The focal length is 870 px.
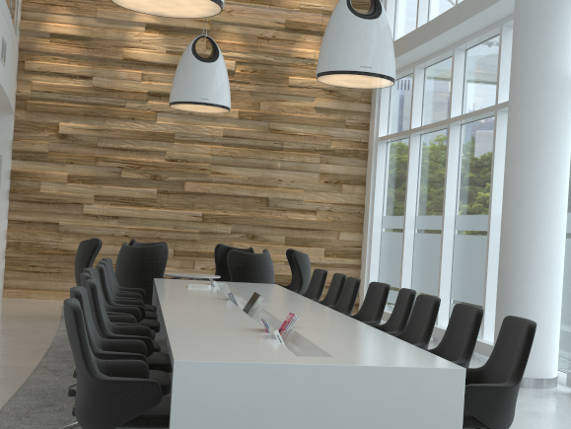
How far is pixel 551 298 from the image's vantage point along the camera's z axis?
8542 mm

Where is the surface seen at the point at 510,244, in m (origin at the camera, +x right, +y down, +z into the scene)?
(2.27, 0.30, 8.67)

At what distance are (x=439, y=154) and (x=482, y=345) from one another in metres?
3.84

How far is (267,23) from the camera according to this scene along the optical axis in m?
15.7

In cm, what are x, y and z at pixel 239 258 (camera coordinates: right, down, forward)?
(-59, 57, 1134)

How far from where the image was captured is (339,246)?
624 inches

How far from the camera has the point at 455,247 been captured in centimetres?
1251

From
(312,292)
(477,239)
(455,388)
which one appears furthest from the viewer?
(477,239)

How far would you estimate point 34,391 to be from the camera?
707 centimetres

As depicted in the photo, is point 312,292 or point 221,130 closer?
point 312,292

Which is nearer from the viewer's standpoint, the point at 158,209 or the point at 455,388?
the point at 455,388

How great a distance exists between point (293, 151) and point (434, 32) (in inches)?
163

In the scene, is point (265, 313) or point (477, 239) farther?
point (477, 239)

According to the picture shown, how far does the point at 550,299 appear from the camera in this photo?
28.0ft

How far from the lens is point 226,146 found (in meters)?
15.6

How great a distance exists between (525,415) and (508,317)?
2.23 m

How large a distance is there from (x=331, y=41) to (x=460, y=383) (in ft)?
18.2

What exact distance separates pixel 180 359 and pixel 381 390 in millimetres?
1020

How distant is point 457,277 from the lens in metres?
12.4

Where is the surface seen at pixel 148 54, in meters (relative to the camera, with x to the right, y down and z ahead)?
(-2.36, -2.76, 15.42)

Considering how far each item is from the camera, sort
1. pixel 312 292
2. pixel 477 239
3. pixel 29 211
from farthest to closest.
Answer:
pixel 29 211, pixel 477 239, pixel 312 292

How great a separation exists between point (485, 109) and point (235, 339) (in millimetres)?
7189

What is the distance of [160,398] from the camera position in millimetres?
4375
